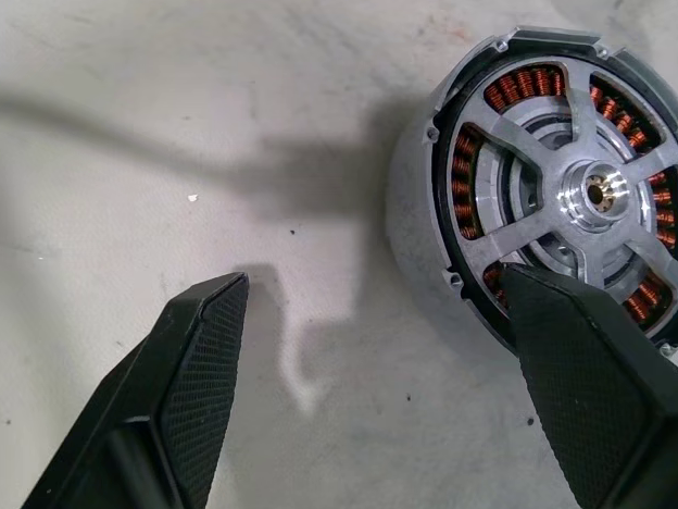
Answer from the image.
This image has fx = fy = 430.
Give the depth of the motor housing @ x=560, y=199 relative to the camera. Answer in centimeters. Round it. 11 cm
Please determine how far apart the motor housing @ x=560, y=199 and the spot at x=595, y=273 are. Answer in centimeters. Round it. 2 cm
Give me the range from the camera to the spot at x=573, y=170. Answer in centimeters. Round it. 11 cm
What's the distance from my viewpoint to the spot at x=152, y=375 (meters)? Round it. 0.07 m
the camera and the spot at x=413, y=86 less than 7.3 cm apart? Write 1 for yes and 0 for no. 0
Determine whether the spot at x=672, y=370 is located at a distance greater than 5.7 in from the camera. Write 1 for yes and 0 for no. 0
